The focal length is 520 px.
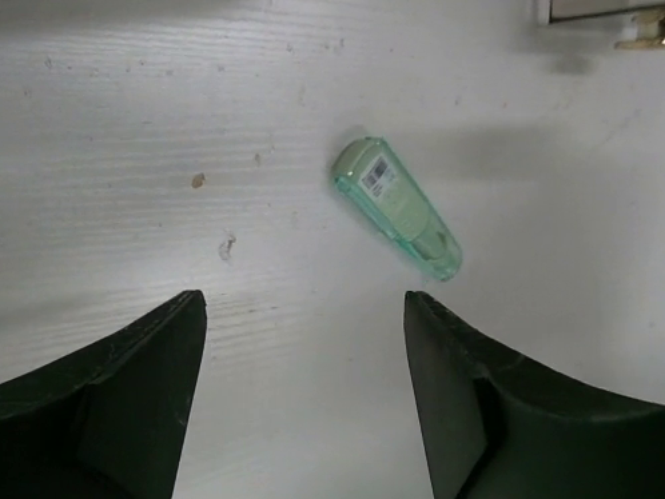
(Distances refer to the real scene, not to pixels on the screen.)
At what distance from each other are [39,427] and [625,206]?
0.36 metres

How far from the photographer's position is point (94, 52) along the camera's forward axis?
6.30 inches

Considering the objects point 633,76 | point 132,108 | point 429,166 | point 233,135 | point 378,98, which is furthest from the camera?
point 633,76

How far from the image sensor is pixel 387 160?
0.21 metres

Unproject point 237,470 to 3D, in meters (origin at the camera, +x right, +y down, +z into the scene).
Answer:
(-0.041, 0.094, 0.222)

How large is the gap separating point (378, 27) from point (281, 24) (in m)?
0.04

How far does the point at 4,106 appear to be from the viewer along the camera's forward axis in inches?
5.93

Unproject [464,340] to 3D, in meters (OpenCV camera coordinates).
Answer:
(0.026, 0.018, 0.103)

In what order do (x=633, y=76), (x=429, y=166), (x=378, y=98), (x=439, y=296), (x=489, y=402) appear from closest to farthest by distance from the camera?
(x=489, y=402) → (x=378, y=98) → (x=429, y=166) → (x=439, y=296) → (x=633, y=76)

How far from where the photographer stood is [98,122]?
0.541 feet

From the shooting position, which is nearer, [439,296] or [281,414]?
[281,414]

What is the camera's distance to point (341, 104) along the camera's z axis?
0.21 meters

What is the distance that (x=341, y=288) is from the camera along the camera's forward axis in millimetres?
231

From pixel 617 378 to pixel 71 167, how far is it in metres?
0.39

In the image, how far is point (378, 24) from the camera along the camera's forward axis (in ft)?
0.70

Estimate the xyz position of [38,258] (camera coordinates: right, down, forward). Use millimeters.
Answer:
(-94, 3, 164)

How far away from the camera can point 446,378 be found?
0.338 ft

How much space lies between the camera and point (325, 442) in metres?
0.25

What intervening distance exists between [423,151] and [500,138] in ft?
0.17

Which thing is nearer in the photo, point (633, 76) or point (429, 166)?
point (429, 166)

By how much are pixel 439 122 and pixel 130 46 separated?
0.14m

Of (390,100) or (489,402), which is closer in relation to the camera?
(489,402)
